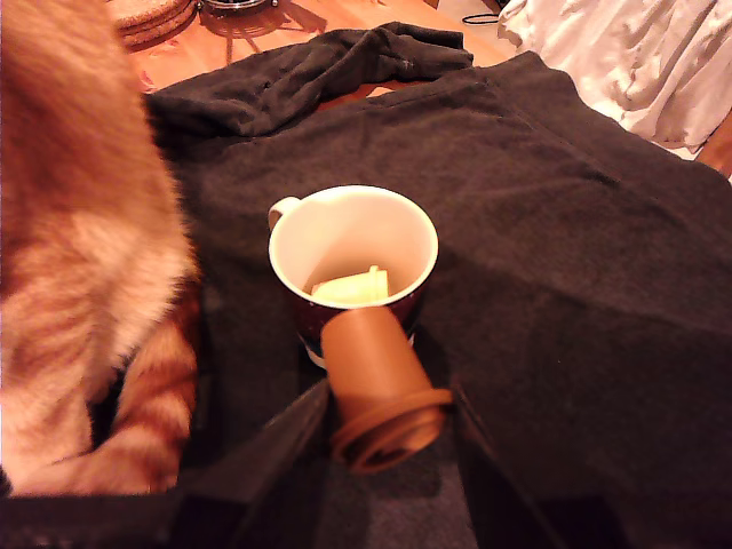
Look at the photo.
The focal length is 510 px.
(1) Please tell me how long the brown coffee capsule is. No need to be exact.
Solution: 39 mm.
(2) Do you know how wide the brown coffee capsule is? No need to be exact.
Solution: 23 mm.
